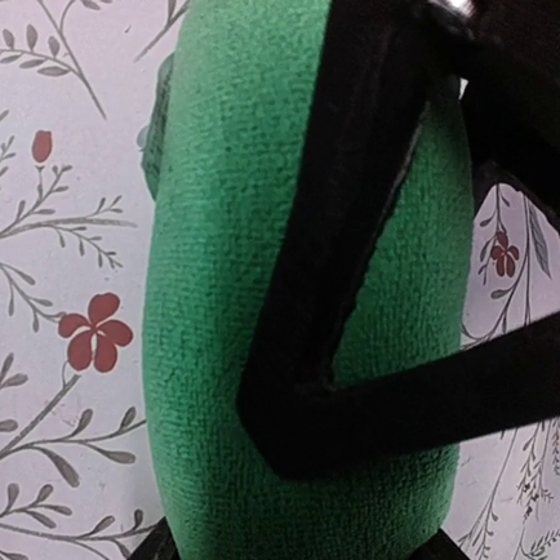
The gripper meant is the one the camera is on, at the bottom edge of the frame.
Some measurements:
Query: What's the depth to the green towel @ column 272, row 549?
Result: 6.6 cm
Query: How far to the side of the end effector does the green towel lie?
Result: Left 0.4 cm
